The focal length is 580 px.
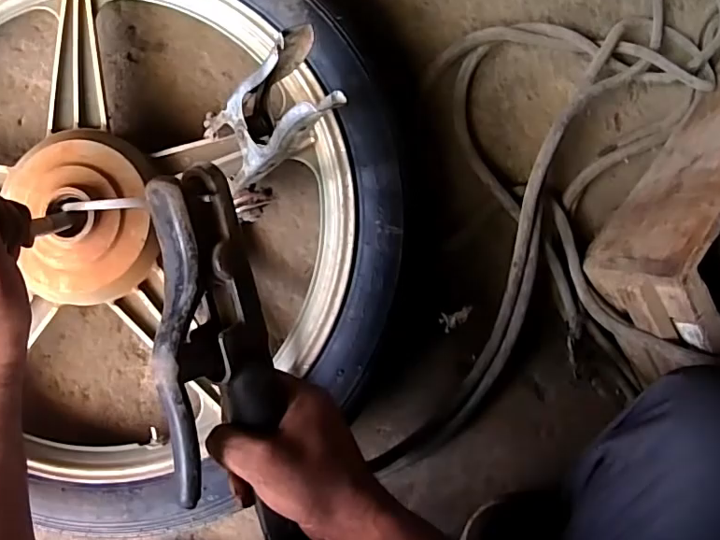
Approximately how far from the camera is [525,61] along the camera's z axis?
60.0 centimetres

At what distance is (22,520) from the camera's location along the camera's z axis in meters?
0.273

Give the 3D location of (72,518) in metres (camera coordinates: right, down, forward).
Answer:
(-0.244, 0.228, 0.434)

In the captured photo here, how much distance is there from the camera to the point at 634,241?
0.534 meters

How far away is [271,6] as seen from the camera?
0.460 meters

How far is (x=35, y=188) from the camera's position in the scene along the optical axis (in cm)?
41.4

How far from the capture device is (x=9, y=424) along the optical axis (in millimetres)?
261

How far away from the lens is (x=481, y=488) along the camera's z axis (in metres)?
0.616

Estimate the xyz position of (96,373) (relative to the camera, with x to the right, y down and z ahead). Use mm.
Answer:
(-249, 102, 504)

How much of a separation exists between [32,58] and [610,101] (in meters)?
0.653

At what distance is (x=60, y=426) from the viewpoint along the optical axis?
0.500 m

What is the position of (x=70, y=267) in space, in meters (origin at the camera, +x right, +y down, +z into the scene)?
(-0.234, -0.001, 0.427)

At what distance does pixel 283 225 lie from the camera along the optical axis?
53.8 centimetres

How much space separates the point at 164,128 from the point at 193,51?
0.085m

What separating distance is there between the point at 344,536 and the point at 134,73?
44.4cm

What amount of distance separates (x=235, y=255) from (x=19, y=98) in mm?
339
